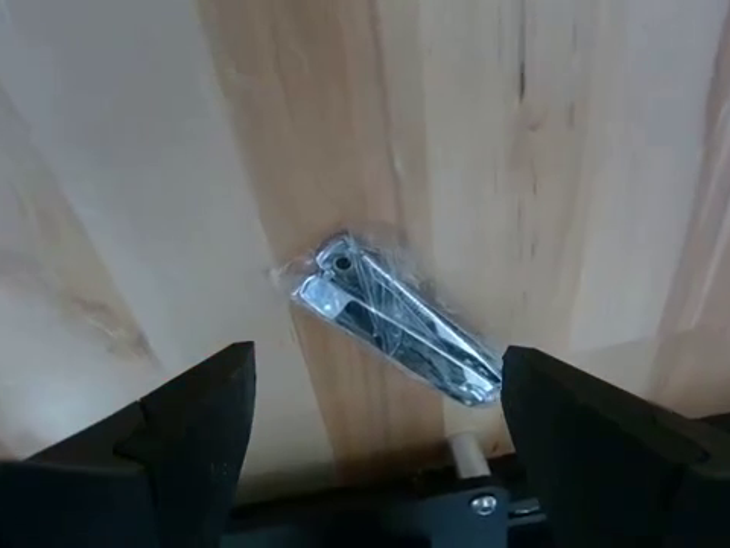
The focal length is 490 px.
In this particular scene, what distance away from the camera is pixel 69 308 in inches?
5.25

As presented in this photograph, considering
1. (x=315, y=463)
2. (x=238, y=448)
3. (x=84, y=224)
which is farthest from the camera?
(x=315, y=463)

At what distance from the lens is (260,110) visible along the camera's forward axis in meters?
0.109

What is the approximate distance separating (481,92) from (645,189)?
0.057m

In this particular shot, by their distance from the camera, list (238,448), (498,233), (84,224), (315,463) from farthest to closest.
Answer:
(315,463)
(498,233)
(84,224)
(238,448)

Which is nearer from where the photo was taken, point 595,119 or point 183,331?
point 595,119

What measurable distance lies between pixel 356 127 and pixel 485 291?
66 mm

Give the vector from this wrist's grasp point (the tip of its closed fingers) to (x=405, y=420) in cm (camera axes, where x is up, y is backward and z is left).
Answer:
(-3.6, -7.5, -1.2)

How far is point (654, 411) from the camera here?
0.075 meters

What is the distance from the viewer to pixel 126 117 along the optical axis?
106mm

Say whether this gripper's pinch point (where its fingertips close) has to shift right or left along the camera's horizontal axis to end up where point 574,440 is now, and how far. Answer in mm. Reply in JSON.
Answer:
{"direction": "right", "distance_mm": 30}

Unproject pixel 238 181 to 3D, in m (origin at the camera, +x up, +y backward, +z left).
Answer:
(0.022, -0.119, 0.031)

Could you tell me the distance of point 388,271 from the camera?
0.138 metres

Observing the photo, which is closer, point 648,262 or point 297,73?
point 297,73

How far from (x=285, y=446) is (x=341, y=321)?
68 millimetres

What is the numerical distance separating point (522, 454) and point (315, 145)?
0.262 ft

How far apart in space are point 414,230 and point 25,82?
0.316 ft

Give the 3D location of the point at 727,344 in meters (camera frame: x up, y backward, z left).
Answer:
(-0.025, -0.183, -0.129)

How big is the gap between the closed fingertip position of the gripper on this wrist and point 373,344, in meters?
0.042

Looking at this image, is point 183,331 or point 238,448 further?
point 183,331

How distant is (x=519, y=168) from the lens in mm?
128

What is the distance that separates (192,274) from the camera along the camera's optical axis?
133 mm

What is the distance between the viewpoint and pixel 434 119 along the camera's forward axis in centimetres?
11.7

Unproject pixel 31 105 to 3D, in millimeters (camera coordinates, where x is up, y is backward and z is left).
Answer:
(36, -101, 72)

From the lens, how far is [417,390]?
175 millimetres

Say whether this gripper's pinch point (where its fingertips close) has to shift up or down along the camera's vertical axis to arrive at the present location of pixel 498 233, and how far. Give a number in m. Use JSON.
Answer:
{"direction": "up", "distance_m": 0.030}

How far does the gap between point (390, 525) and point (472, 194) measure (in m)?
0.130
